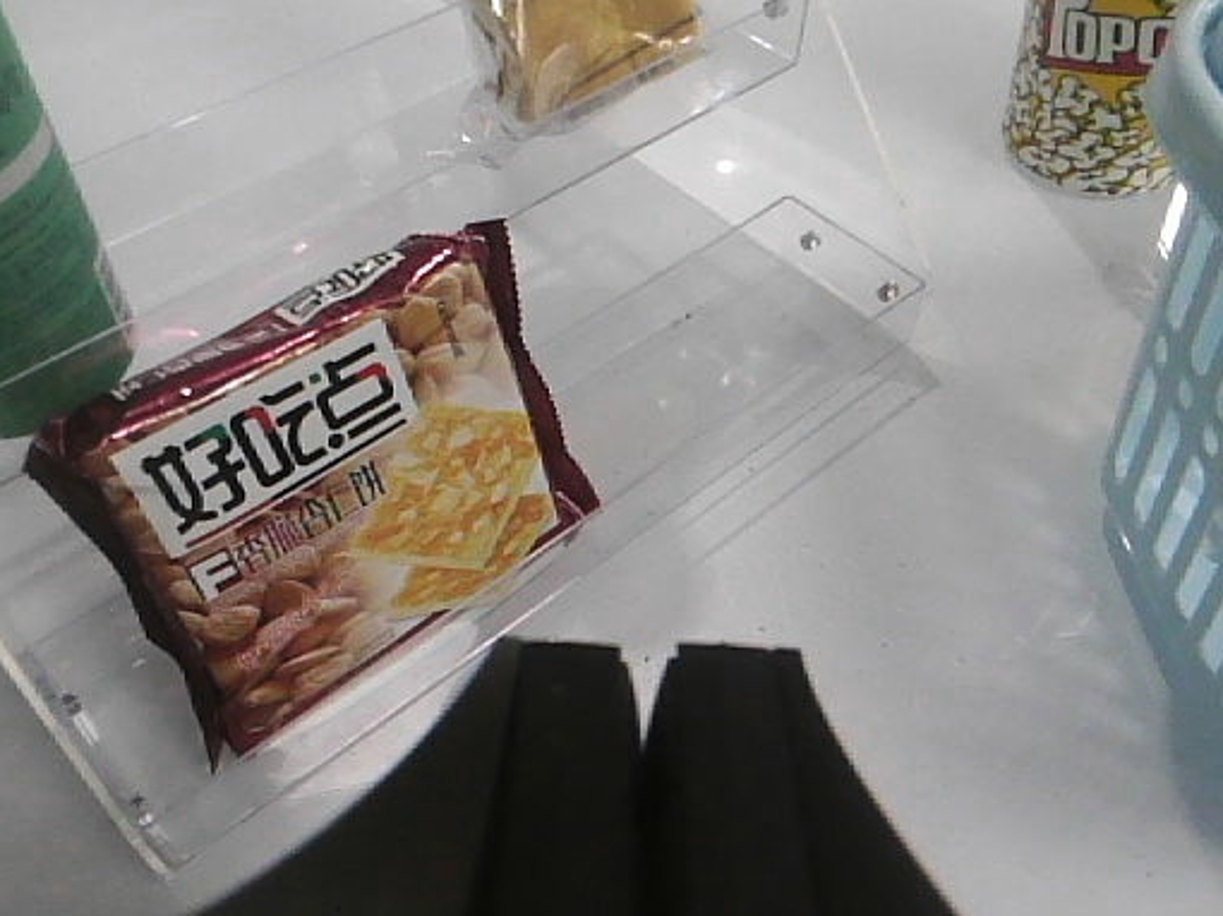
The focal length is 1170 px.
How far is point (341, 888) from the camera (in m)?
0.074
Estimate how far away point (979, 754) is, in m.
0.380
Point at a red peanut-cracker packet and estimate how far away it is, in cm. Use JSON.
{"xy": [336, 478], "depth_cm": 33.6}
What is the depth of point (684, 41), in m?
0.424
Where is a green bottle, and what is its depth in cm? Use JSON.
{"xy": [1, 300], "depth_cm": 29.8}
